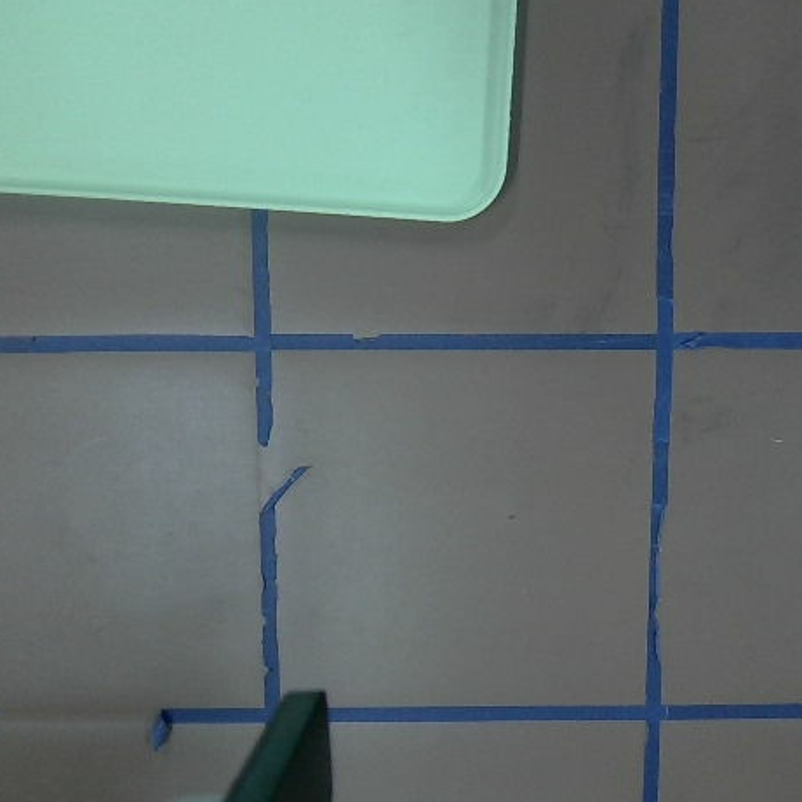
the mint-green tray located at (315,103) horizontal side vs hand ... Left.
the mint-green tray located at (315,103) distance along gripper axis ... 321 millimetres.
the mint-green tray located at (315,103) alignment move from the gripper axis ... 125 millimetres to the left, then 203 millimetres up.
